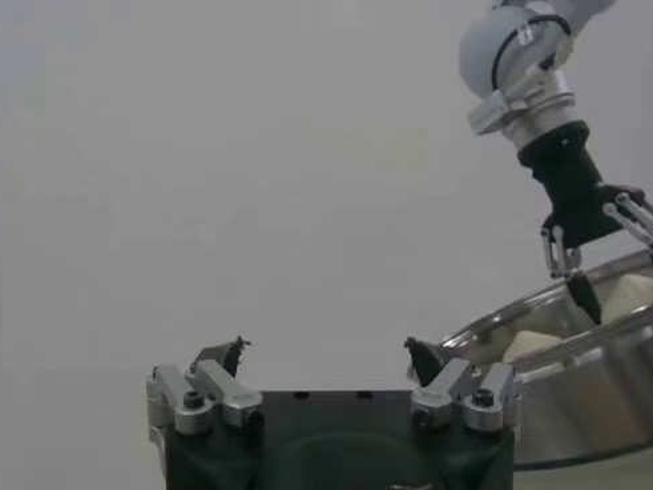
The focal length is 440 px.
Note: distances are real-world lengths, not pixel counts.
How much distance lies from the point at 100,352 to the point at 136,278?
0.396ft

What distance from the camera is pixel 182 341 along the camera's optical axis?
0.653 m

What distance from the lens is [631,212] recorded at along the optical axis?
1.270 ft

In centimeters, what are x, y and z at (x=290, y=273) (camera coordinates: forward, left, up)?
(68.3, 5.7, -4.4)

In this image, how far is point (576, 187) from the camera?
419 millimetres

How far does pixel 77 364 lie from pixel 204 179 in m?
0.340

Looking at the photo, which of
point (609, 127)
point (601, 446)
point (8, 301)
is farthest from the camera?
point (609, 127)

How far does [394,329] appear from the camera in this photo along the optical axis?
68.3 cm

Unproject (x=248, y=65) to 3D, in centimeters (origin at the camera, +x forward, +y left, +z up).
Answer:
(72.1, 13.2, 29.8)

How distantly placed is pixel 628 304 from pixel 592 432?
201 mm

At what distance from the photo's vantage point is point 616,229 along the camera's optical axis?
39.9 cm

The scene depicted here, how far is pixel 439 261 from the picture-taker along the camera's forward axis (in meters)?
0.705

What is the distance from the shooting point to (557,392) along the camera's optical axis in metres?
0.283

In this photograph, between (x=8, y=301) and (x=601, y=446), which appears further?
(x=8, y=301)

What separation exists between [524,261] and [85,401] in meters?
0.712

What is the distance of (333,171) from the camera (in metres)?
0.713

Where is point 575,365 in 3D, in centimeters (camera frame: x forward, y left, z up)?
(27.9, -15.5, -7.5)

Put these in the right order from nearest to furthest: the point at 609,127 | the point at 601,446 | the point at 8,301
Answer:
the point at 601,446
the point at 8,301
the point at 609,127

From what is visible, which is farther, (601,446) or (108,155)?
(108,155)

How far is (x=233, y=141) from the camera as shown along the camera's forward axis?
0.703 metres

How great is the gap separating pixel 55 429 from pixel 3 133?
18.21 inches

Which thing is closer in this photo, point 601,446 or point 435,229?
point 601,446

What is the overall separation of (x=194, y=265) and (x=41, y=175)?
28.1cm
